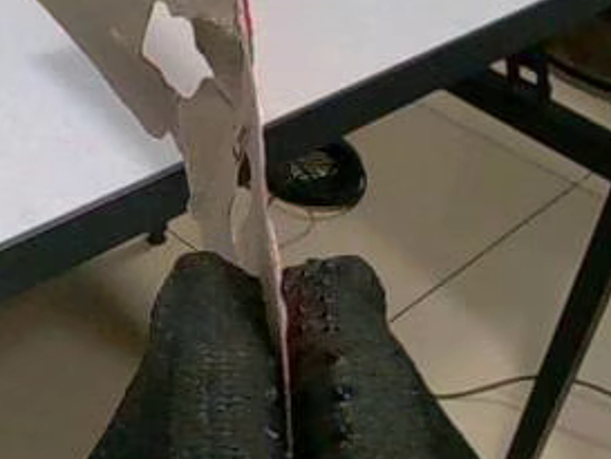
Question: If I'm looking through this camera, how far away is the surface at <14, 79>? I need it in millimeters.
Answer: 241 mm

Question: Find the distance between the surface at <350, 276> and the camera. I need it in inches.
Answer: 3.6 in

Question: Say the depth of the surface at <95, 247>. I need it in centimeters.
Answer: 21.3 cm

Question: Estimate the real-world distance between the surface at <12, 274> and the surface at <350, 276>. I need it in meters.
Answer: 0.126 m

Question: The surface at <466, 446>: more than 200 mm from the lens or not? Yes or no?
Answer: no

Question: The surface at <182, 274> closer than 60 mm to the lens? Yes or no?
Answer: no

